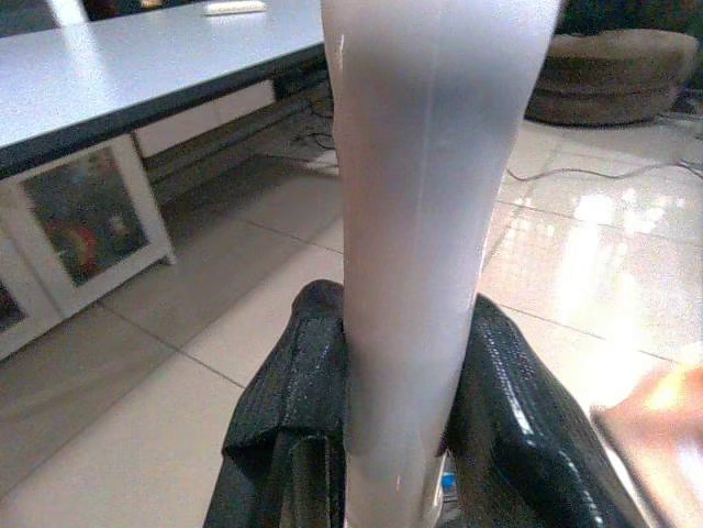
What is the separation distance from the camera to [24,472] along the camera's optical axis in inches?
33.26

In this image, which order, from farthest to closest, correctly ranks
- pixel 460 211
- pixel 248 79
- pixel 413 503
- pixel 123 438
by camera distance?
pixel 123 438
pixel 248 79
pixel 413 503
pixel 460 211

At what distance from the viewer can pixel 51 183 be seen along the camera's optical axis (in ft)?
3.29

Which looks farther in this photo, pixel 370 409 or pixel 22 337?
pixel 22 337

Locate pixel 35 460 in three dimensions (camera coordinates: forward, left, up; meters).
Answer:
(0.860, 0.611, -0.372)

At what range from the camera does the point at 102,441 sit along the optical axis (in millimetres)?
876

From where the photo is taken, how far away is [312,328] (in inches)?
2.86

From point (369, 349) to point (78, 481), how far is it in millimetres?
996

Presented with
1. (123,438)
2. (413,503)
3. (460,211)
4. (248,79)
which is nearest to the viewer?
(460,211)

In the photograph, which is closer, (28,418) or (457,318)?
(457,318)

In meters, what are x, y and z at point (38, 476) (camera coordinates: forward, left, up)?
(0.840, 0.590, -0.394)

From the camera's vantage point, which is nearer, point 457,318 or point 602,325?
point 457,318

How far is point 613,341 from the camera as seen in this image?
1.01m

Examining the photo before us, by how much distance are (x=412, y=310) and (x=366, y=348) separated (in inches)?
0.39

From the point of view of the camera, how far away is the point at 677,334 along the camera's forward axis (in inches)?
39.81

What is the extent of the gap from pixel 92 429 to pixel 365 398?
3.350 ft

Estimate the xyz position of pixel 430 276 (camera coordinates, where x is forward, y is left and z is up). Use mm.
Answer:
(60, -10, -1)

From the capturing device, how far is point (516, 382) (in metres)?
0.06

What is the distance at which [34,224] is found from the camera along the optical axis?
0.98 metres

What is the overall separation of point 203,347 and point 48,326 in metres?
0.39

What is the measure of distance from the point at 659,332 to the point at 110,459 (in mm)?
1197

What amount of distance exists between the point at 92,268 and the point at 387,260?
1.26 metres

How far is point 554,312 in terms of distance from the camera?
3.566 ft
